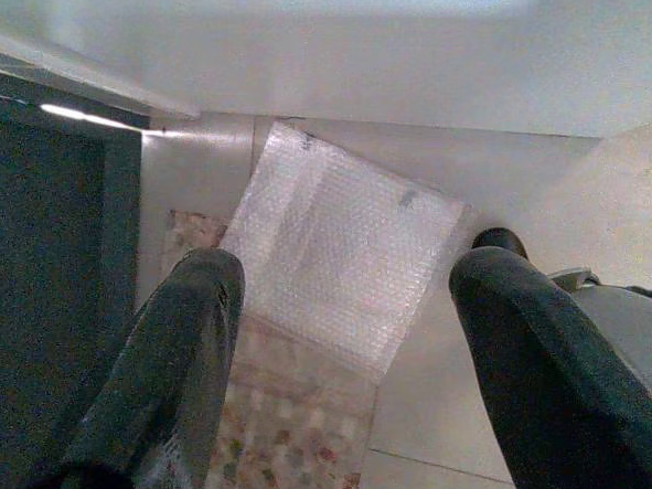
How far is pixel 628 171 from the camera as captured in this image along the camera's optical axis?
0.57 m

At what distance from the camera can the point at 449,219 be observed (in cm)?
60.9

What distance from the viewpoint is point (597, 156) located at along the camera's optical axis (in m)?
0.58

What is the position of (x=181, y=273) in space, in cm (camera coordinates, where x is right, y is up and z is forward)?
(-2.6, -0.5, 8.1)

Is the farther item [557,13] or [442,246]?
[442,246]

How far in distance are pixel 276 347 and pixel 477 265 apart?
62.6cm

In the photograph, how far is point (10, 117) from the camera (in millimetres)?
506

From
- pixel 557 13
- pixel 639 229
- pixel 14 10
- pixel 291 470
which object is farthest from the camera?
pixel 291 470

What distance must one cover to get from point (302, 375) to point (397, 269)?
22.2cm

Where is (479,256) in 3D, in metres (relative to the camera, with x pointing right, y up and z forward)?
(0.034, -0.003, 0.099)

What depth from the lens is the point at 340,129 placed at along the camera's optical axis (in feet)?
2.08

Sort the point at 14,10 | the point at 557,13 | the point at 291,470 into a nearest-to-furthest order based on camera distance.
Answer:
1. the point at 557,13
2. the point at 14,10
3. the point at 291,470

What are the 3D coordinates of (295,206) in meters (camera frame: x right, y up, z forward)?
(-0.045, 0.055, 0.658)

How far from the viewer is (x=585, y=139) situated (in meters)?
0.58

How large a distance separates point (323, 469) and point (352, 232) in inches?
14.84

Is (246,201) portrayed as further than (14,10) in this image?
Yes

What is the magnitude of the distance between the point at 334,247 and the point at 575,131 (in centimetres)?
33.5

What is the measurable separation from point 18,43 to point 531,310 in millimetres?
453

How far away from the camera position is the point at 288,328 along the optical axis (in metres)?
0.68

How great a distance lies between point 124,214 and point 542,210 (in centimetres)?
62.2

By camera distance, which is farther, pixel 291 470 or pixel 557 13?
pixel 291 470

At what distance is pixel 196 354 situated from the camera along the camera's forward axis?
0.214 feet

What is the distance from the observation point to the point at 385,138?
62.0 centimetres
